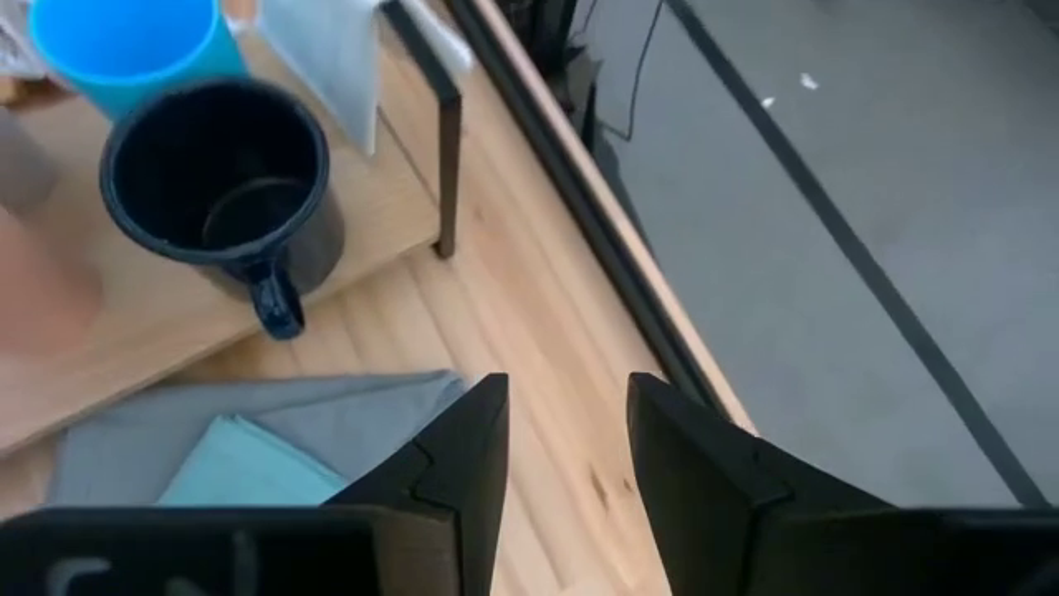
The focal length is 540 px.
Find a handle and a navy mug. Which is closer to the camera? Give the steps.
Handle: pixel (273, 295), depth ≈ 26.4 cm
Navy mug: pixel (219, 199), depth ≈ 33.8 cm
Compare the depths: 26.4 < 33.8
Closer: handle
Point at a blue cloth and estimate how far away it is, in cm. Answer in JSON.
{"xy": [244, 469], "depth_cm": 32.2}
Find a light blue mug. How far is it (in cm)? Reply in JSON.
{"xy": [126, 48], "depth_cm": 29.7}
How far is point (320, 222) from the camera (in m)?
0.277
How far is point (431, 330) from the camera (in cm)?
38.5
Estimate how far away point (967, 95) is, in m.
1.745
